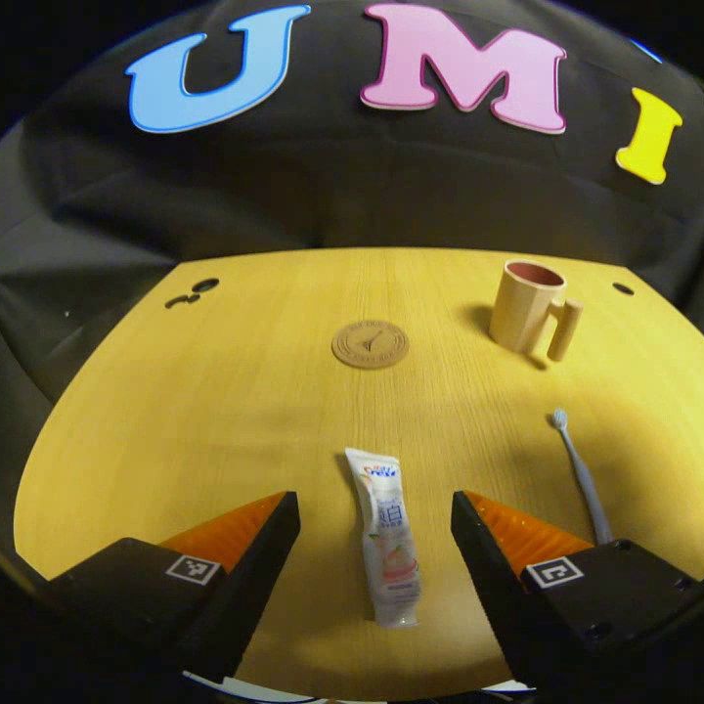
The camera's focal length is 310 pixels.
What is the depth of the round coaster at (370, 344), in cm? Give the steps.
Physical size ≈ 9.4 cm
Opposite edges: (330, 345), (409, 345)
Apparent size = 409 - 330 = 79 px
Depth = focal length · physical size / apparent size = 310 · 9.4 / 79 = 36.9 cm
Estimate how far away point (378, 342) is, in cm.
37.6
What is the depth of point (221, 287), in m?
0.47
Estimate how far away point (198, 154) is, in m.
0.34
